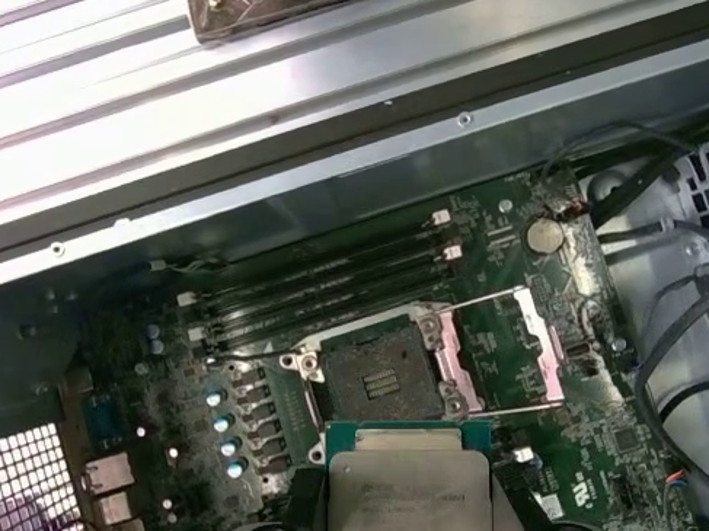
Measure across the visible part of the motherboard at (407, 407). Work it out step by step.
Real span: about 29.8 cm
Edge pixels: (94, 486), (631, 351)
Apparent span = sqrt((631 - 94)^2 + (486 - 351)^2) = 554 px
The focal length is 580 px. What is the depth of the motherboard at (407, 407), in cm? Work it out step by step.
Distance from the camera = focal length * real span / apparent span = 580 * 29.8 / 554 = 31.2 cm
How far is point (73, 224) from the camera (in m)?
0.185
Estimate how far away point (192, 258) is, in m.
0.312
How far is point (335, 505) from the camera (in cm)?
15.2
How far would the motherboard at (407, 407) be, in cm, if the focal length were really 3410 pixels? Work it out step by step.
Distance from the camera = focal length * real span / apparent span = 3410 * 29.8 / 554 = 183.4 cm
